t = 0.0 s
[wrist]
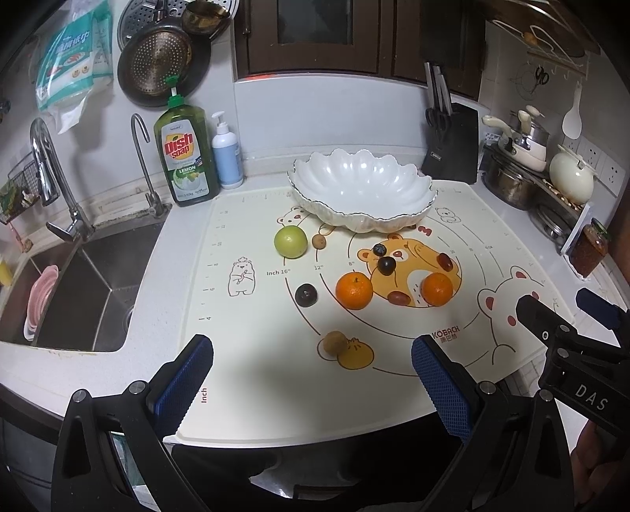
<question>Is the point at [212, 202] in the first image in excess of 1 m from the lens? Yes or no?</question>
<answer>No</answer>
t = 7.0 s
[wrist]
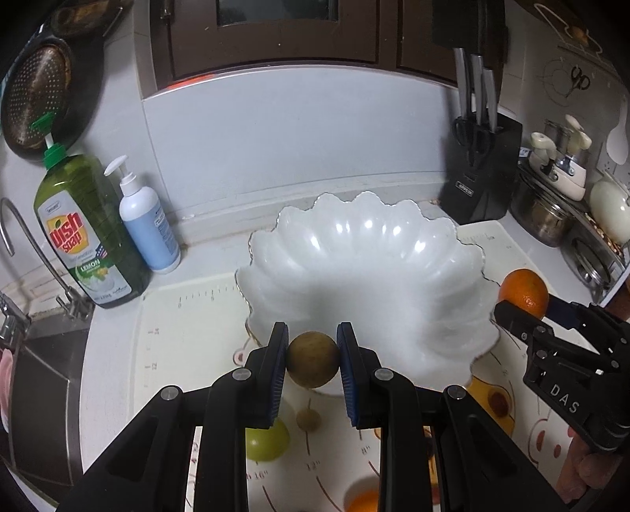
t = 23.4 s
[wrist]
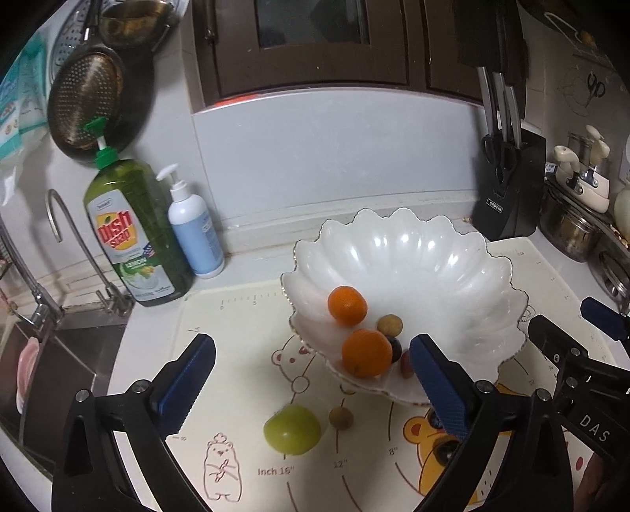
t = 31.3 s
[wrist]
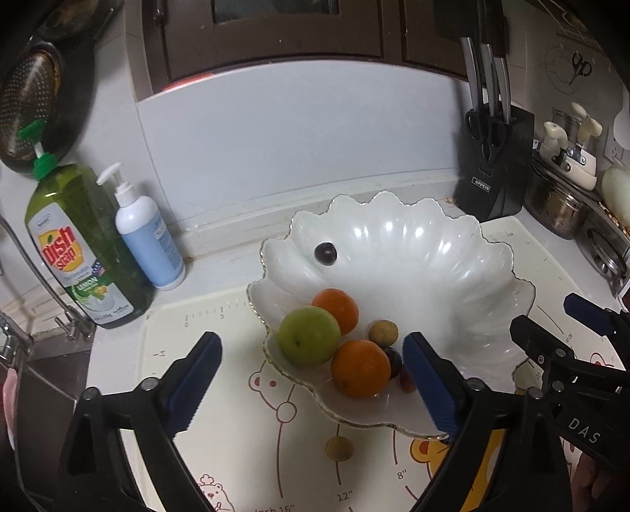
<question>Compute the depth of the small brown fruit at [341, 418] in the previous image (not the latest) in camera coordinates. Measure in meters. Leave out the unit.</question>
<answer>0.184</answer>
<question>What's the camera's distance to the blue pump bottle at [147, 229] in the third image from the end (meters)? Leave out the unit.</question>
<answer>0.261</answer>
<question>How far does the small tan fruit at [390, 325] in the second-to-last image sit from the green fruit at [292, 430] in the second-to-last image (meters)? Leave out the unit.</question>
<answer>0.146</answer>
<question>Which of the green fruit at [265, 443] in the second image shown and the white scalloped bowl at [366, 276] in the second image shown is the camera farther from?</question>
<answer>white scalloped bowl</answer>
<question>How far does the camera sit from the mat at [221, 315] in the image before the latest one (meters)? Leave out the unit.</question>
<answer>0.311</answer>
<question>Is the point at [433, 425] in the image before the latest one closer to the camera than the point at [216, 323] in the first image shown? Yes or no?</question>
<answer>Yes</answer>
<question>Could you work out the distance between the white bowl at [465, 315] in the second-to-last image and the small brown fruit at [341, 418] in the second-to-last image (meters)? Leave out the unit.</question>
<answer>0.199</answer>
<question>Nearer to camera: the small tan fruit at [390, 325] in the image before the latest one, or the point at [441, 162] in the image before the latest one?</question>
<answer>small tan fruit at [390, 325] in the image before the latest one</answer>
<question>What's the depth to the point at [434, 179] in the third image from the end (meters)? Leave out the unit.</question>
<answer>0.434</answer>
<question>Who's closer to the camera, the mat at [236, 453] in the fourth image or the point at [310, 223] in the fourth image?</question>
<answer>mat at [236, 453] in the fourth image</answer>
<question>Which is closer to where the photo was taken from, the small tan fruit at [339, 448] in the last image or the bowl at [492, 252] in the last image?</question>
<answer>small tan fruit</answer>
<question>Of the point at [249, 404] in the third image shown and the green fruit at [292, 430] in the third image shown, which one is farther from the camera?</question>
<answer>point at [249, 404] in the third image shown</answer>
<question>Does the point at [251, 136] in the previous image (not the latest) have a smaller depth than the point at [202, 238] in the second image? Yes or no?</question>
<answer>Yes</answer>
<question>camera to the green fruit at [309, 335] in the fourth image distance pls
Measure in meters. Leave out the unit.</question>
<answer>0.168</answer>
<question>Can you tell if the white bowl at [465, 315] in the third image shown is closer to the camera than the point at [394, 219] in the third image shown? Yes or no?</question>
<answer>Yes</answer>
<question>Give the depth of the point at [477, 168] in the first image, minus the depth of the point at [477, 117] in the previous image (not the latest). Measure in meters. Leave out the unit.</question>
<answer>0.228</answer>
